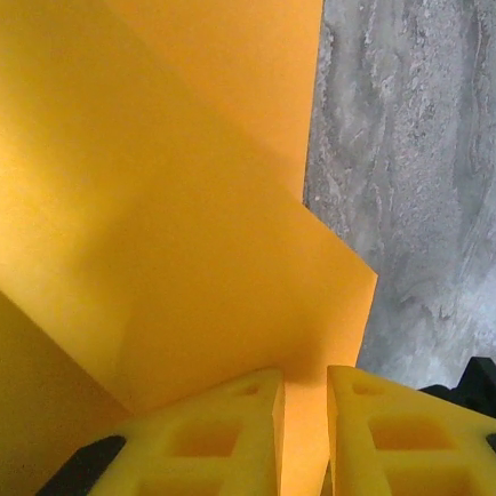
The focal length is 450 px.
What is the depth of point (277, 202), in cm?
8.4
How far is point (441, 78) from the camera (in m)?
0.15
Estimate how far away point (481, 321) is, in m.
0.44
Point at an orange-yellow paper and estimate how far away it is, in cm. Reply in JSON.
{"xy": [140, 228], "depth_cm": 6.6}
